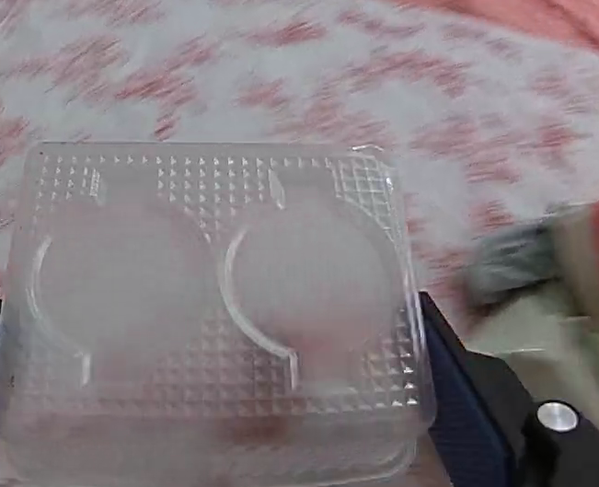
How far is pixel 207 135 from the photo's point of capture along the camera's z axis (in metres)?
0.28

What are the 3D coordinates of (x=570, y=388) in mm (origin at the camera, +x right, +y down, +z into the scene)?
(100, 55, 187)

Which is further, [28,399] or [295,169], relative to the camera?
[295,169]

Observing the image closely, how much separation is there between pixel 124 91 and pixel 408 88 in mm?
173

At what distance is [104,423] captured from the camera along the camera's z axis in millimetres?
92

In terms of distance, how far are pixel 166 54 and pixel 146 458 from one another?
10.52 inches

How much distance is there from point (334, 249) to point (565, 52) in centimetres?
42.4

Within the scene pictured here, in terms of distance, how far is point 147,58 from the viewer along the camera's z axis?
0.31m

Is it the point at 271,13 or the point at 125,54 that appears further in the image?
the point at 271,13

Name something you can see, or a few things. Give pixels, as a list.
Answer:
- clear plastic tray [211, 292]

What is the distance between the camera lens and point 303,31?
36.0 cm

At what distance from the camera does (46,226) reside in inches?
4.11

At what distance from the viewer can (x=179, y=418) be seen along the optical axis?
0.09m

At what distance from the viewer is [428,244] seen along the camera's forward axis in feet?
0.88

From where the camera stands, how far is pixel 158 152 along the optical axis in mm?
117

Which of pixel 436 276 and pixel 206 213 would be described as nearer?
pixel 206 213

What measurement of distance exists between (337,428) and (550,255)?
17.7cm

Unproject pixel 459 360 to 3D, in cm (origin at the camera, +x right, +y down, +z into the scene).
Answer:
(2.9, 2.1, 9.8)
